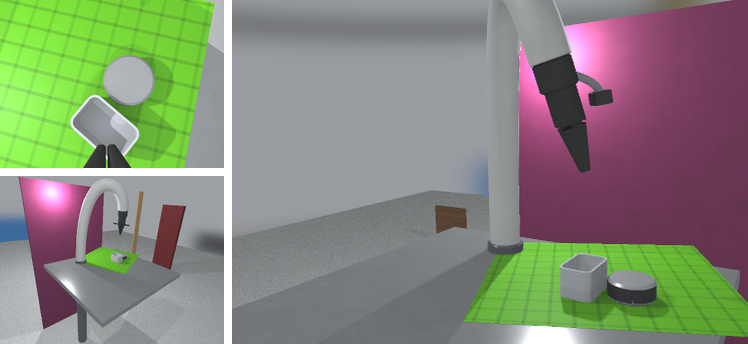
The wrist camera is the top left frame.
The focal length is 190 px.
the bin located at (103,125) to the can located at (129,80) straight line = 3.6in.
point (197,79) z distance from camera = 13.5in.
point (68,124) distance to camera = 13.3in.
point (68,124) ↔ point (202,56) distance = 10.7in.
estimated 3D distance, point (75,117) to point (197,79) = 8.8in.
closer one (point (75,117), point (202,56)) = Point (75,117).
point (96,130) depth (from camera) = 13.1in.
